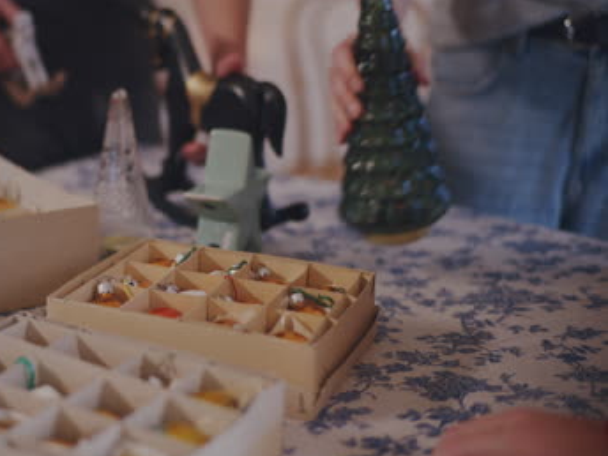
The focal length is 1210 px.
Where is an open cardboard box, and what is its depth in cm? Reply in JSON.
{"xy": [243, 311], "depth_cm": 108.4}
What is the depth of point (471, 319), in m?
1.20
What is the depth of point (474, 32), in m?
1.52
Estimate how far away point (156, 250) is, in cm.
122.6
